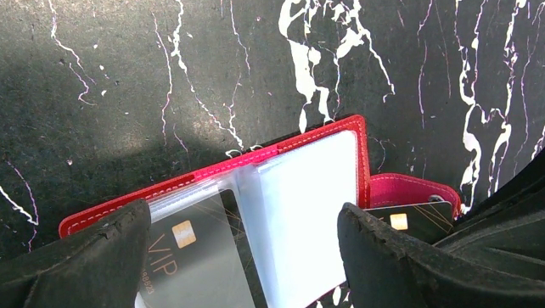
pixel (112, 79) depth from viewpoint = 5.4 inches
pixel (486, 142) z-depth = 11.4 inches
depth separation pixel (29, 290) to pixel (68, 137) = 2.7 inches
